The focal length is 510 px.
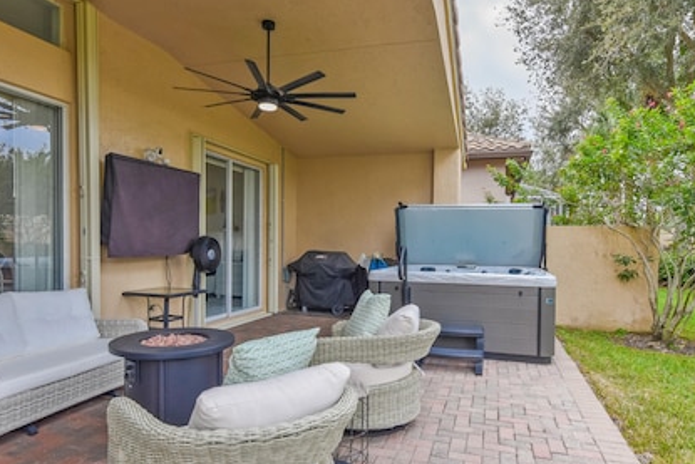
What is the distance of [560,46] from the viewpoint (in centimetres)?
883

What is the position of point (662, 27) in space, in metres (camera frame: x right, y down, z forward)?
(4.41, -2.87, 7.62)

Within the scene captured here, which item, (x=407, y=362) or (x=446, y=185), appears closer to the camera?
(x=407, y=362)

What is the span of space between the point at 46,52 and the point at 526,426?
4557 mm

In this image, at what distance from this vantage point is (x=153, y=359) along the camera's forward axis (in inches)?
100

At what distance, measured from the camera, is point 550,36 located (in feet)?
29.7

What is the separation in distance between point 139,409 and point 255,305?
6.21 m

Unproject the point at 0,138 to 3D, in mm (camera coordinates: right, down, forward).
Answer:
(-2642, -711, 3702)

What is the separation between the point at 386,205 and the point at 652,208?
3888 millimetres

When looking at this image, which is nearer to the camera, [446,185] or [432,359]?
[432,359]

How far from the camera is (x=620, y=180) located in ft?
20.6

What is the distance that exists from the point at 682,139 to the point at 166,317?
548cm

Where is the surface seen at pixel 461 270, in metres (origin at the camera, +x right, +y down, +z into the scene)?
(1.29, 0.45, 5.94)

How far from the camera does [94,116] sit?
4.33 metres

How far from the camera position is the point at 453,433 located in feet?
10.6

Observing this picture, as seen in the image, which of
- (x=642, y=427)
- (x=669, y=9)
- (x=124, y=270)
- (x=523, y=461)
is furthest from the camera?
(x=669, y=9)

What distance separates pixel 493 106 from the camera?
2020cm

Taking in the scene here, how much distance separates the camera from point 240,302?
7.44 meters

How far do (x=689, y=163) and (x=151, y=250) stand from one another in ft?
18.4

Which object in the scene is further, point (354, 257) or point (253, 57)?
point (354, 257)

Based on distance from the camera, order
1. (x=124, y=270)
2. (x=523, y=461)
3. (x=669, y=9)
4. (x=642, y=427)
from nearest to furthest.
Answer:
(x=523, y=461), (x=642, y=427), (x=124, y=270), (x=669, y=9)

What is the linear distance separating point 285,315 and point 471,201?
656 cm

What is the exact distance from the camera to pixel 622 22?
7561 millimetres
